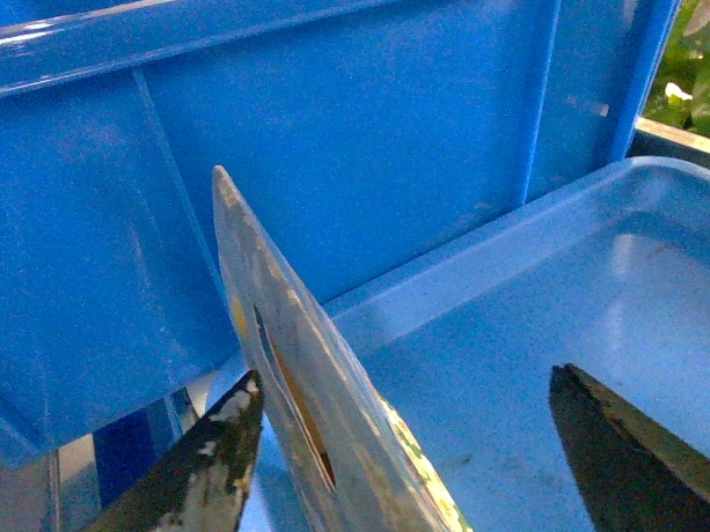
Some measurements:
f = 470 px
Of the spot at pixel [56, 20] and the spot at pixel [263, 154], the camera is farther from the spot at pixel [263, 154].
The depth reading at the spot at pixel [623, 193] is 300 mm.
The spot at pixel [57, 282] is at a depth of 176 mm.
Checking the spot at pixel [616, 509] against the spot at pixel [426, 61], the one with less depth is the spot at pixel [616, 509].
